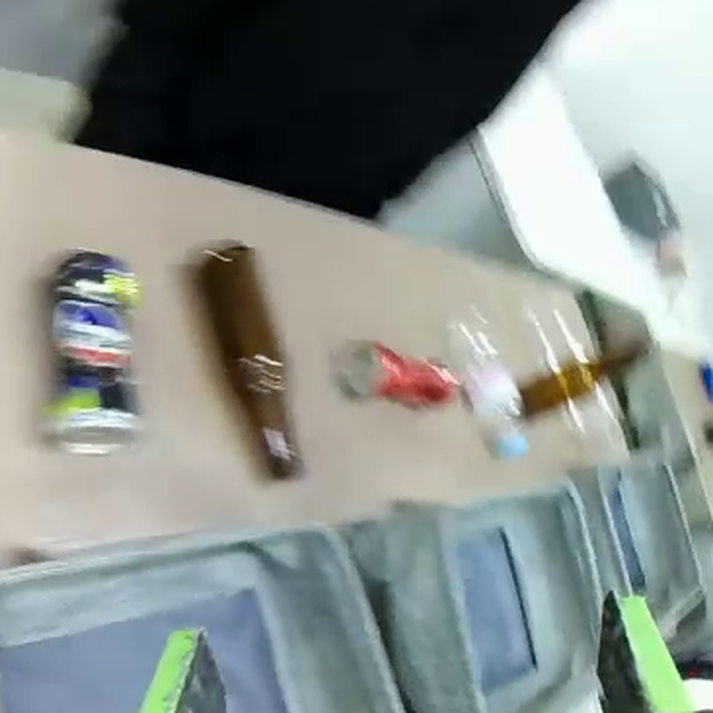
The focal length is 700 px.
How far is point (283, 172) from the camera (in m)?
0.725
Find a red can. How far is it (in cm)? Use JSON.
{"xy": [373, 371], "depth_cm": 64.9}
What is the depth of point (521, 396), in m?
0.878
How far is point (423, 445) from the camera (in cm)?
72.8
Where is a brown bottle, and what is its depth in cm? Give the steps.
Position in the image: (230, 289)
Edge pixels: (219, 247), (285, 477)
Size in pixels = sqrt((285 - 219)^2 + (477 - 247)^2) = 239 px
Real size ≈ 19.4 cm
Depth = focal length * real size / size in pixels = 700 * 19.4 / 239 = 56.8 cm
